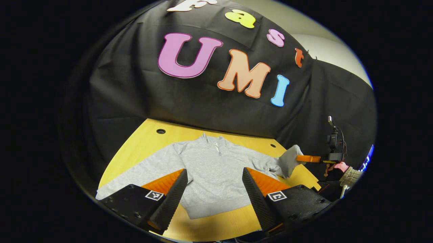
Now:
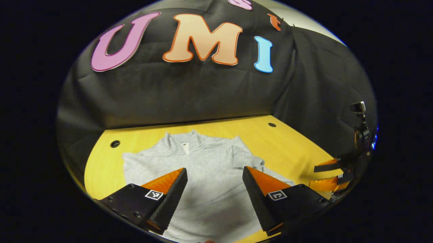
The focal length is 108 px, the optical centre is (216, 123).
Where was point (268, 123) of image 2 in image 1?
[270, 144]
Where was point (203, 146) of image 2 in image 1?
[227, 147]
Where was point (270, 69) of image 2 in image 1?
[281, 104]
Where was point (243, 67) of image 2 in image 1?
[262, 100]
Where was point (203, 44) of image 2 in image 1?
[242, 80]
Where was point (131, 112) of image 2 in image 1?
[180, 112]
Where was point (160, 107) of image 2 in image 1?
[202, 116]
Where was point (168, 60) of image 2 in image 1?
[219, 87]
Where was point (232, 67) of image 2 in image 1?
[255, 99]
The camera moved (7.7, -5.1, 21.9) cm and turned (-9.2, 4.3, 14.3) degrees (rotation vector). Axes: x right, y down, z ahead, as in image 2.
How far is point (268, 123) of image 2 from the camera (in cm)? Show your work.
In image 1: (270, 144)
Lens distortion: too large to triangulate
Depth ≈ 60.8 cm
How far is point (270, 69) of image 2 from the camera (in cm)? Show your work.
In image 1: (281, 104)
Lens distortion: too large to triangulate
Depth ≈ 51.1 cm
